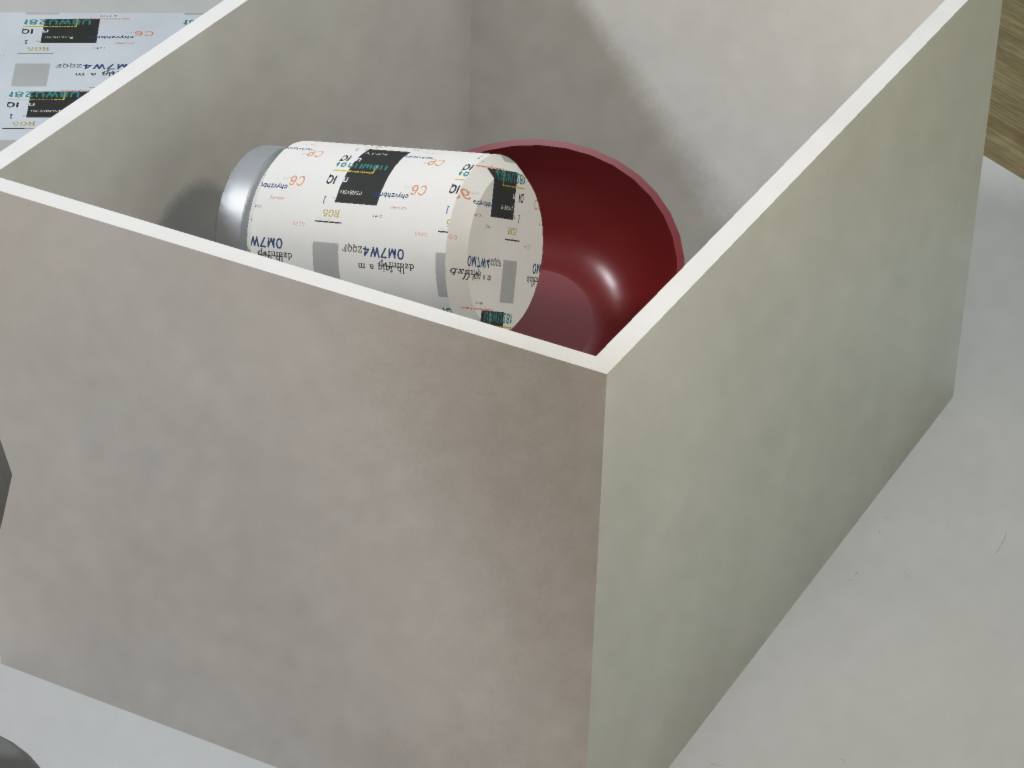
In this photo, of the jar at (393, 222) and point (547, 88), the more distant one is point (547, 88).
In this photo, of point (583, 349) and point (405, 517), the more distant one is point (583, 349).
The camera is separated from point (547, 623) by 104.0 centimeters.
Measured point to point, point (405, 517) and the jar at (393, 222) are 12.8 centimeters apart.
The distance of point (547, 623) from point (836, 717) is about 18.6 centimeters.
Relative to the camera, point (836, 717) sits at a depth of 117.7 centimeters.
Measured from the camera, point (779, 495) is 118.0 centimeters away.
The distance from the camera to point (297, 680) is 111.4 centimeters.
